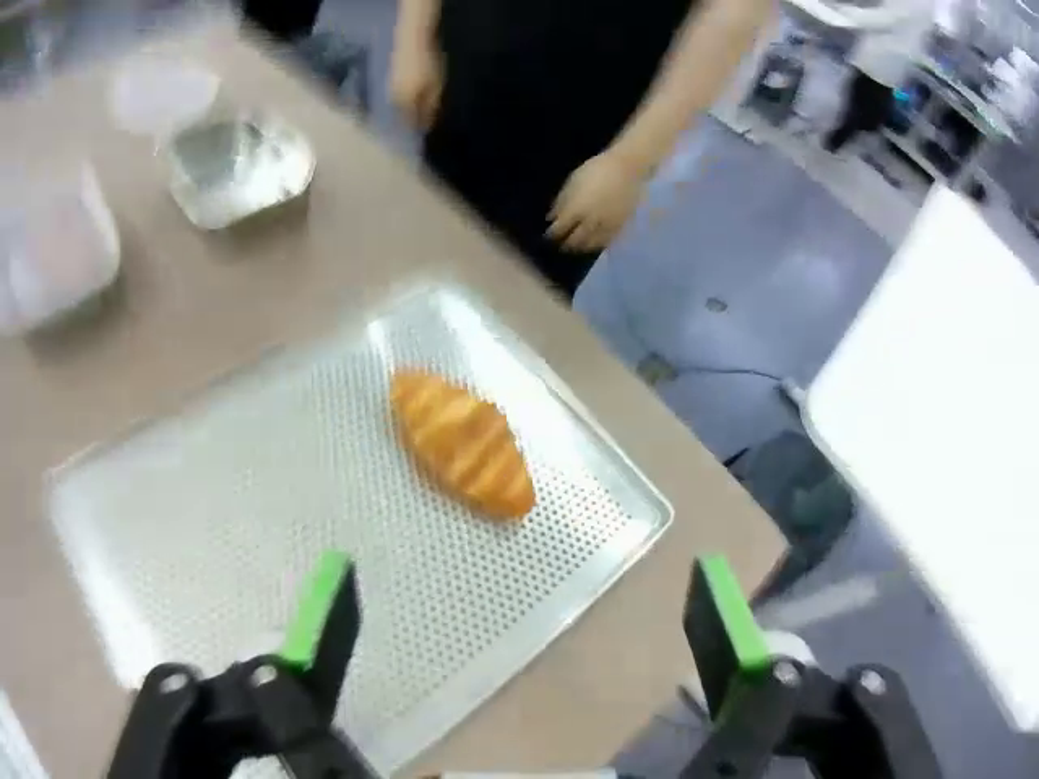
- The golden croissant-shaped bread @ column 460, row 437, length end to end? Roughly is fine.
- approx. 0.14 m
- 0.1 m wide hole, the golden croissant-shaped bread @ column 460, row 437 pass or not
(yes/no)
- yes
- How far away from the viewer does the golden croissant-shaped bread @ column 460, row 437 sit? Roughly is fine.
- approx. 0.41 m
